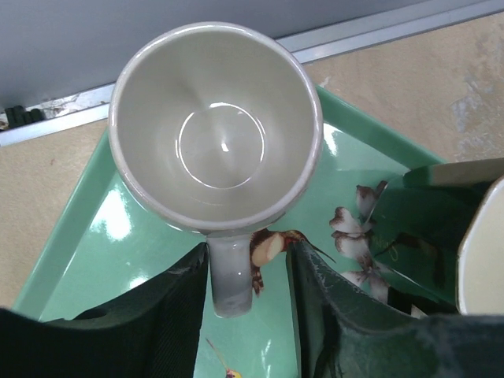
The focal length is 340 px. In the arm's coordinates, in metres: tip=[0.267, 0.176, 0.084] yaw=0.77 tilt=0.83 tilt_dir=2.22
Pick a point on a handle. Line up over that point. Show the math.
Handle: pixel (229, 248)
Spot straight below the gripper: (245, 230)
Gap right in the picture ≈ -0.011 m
Gap up in the picture ≈ 0.003 m
Picture right, in the arm's axes = (cos(yaw), sin(yaw)) = (cos(0.77), sin(0.77)) = (0.718, 0.696)
Picture up, in the arm's axes = (-sin(yaw), cos(yaw)) = (-0.696, 0.718)
Move = gap right × picture right + gap up × picture up = -0.011 × (0.718, 0.696) + 0.003 × (-0.696, 0.718) = (-0.010, -0.006) m
Goal = tip + move = (0.267, 0.176) + (-0.010, -0.006) = (0.257, 0.170) m
Length of the move = √((-0.010)² + (-0.006)²) = 0.012 m
Lined up before the move (within 0.02 m)? 0.012 < 0.02, so yes
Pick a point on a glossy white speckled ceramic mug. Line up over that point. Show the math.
Glossy white speckled ceramic mug: pixel (215, 129)
Spot straight below the gripper: (245, 230)
Gap right in the picture ≈ -0.017 m
Gap up in the picture ≈ 0.051 m
Picture right, in the arm's axes = (cos(yaw), sin(yaw)) = (cos(0.77), sin(0.77)) = (0.718, 0.696)
Picture up, in the arm's axes = (-sin(yaw), cos(yaw)) = (-0.696, 0.718)
Move = gap right × picture right + gap up × picture up = -0.017 × (0.718, 0.696) + 0.051 × (-0.696, 0.718) = (-0.048, 0.025) m
Goal = tip + move = (0.267, 0.176) + (-0.048, 0.025) = (0.219, 0.201) m
Length of the move = √((-0.048)² + 0.025²) = 0.054 m
Lined up before the move (within 0.02 m)? 0.054 ≥ 0.02, so no
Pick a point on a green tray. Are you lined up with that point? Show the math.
Green tray: pixel (97, 260)
Spot straight below the gripper: (245, 230)
Gap right in the picture ≈ -0.090 m
Gap up in the picture ≈ -0.018 m
Picture right, in the arm's axes = (cos(yaw), sin(yaw)) = (cos(0.77), sin(0.77)) = (0.718, 0.696)
Picture up, in the arm's axes = (-sin(yaw), cos(yaw)) = (-0.696, 0.718)
Move = gap right × picture right + gap up × picture up = -0.090 × (0.718, 0.696) + (-0.018) × (-0.696, 0.718) = (-0.052, -0.076) m
Goal = tip + move = (0.267, 0.176) + (-0.052, -0.076) = (0.215, 0.100) m
Length of the move = √((-0.052)² + (-0.076)²) = 0.092 m
Lined up (within 0.02 m)? 0.092 ≥ 0.02, so no
